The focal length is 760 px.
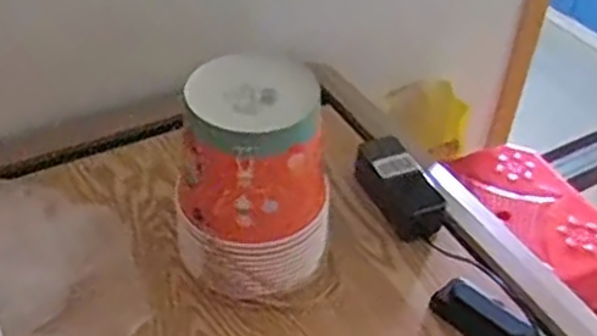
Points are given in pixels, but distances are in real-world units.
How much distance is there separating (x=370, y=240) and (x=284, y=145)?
22.3cm

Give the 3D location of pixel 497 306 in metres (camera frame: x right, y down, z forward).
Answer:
(0.200, 0.140, 0.784)

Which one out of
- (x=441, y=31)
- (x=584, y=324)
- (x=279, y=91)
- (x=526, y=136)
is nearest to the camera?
(x=279, y=91)

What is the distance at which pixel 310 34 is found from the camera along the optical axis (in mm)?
1724

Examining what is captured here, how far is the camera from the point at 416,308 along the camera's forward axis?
816 mm

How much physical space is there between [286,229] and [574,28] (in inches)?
79.04

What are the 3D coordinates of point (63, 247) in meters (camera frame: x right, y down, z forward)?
(-0.244, 0.083, 0.779)

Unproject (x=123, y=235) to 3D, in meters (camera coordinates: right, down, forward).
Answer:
(-0.189, 0.073, 0.814)

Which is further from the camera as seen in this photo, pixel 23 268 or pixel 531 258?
pixel 531 258

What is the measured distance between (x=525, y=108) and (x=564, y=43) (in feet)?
0.775

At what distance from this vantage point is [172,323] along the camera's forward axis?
76.0 cm

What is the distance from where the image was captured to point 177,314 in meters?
0.773

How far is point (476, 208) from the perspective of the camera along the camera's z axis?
0.937 metres

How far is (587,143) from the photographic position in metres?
2.278

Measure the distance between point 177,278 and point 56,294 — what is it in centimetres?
12.9

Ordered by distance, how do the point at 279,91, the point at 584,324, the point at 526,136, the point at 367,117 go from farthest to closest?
1. the point at 526,136
2. the point at 367,117
3. the point at 584,324
4. the point at 279,91

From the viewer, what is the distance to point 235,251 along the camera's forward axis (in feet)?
2.486

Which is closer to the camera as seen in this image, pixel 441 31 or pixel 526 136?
pixel 441 31

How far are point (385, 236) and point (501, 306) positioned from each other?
0.155m

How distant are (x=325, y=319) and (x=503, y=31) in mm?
1006

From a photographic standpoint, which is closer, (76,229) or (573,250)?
(76,229)

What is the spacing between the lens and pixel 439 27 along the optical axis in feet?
5.361

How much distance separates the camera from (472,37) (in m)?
1.628
